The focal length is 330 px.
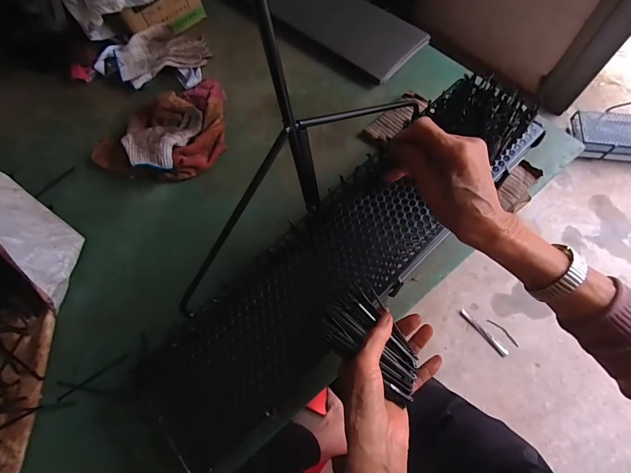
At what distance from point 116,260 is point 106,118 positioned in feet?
1.102

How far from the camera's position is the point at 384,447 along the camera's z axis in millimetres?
273

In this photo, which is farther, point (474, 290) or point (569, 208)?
point (569, 208)

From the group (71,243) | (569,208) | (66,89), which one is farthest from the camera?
(569,208)

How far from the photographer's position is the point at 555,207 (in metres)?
1.166

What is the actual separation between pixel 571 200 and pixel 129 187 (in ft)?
4.501

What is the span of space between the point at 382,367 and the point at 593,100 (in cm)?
161.3

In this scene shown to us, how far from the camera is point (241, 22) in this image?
0.701m

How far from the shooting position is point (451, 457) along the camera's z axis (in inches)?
16.24

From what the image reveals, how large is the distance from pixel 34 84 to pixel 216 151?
0.451m

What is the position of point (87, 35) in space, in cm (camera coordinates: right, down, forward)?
(-45.1, -39.9, 64.4)

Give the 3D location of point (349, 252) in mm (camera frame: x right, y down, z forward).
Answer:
(43, 20, 417)

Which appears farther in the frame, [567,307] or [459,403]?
[459,403]

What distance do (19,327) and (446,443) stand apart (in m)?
0.625

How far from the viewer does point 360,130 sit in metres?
0.581

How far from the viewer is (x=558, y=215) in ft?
3.784

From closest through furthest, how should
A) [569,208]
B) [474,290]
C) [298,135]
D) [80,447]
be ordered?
[298,135], [80,447], [474,290], [569,208]

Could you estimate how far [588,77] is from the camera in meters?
1.128

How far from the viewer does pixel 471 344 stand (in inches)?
39.77

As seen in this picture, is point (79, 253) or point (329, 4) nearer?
point (79, 253)

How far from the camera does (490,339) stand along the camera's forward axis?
3.297 ft

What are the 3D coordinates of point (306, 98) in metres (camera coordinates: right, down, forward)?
(-0.018, -0.264, 0.621)

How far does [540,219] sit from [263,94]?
1082mm
